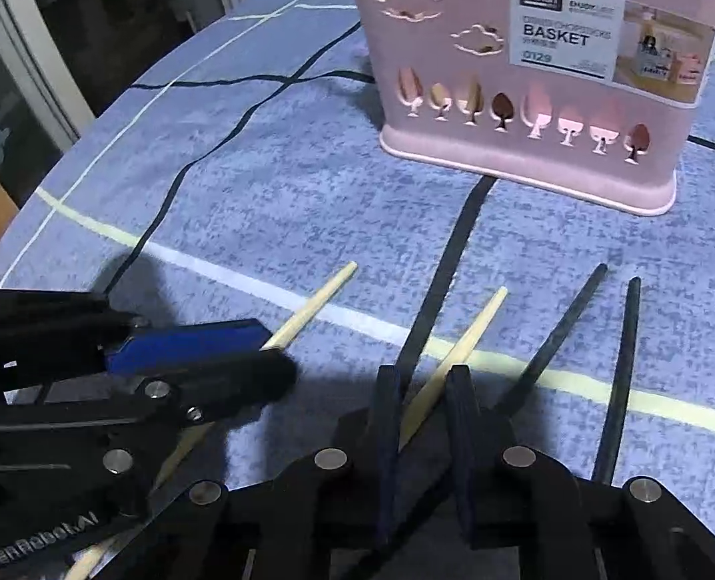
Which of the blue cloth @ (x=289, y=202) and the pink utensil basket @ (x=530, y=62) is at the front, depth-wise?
pink utensil basket

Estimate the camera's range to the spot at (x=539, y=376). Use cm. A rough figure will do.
12

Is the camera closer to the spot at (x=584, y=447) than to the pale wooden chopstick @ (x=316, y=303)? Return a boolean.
true

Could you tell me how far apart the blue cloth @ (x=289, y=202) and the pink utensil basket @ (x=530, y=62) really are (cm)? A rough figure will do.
12

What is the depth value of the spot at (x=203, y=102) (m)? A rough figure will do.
0.28

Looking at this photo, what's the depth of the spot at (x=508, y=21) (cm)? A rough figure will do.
11

